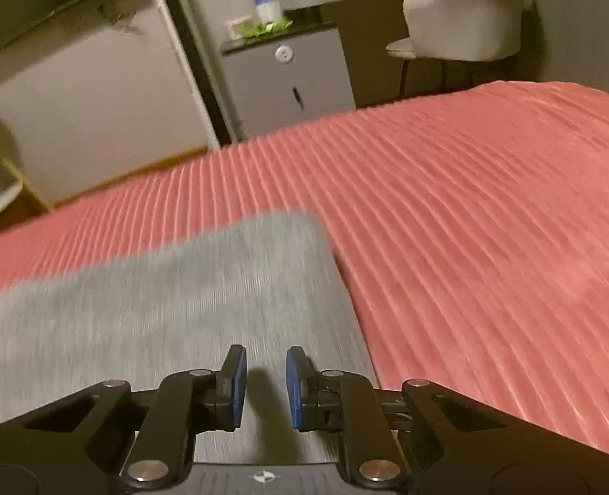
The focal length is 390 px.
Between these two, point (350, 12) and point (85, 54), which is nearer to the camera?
point (350, 12)

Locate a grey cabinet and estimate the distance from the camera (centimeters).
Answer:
(287, 73), 123.5 centimeters

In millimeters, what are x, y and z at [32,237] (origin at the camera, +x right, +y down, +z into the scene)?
(-358, -18, 436)

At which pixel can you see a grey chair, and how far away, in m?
(463, 16), 0.985 m

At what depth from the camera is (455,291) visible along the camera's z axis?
8.73 inches

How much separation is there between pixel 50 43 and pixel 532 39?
6.708 ft

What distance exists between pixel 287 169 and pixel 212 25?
135.3 cm

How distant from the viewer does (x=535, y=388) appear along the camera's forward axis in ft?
0.527

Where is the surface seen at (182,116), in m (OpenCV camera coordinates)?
(-0.539, -0.602, 1.671)

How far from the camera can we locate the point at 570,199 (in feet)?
0.841

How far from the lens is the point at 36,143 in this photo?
158.1 centimetres

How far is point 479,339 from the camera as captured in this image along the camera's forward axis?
0.192 meters

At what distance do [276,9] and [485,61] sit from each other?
812 mm

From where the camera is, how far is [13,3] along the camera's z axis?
1132 millimetres

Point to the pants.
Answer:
(164, 295)

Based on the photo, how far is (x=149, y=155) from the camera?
174.1 centimetres

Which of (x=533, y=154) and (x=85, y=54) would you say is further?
(x=85, y=54)

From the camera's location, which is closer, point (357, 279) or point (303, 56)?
point (357, 279)

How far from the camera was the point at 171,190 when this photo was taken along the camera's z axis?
419mm

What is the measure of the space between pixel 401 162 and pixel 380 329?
0.189m
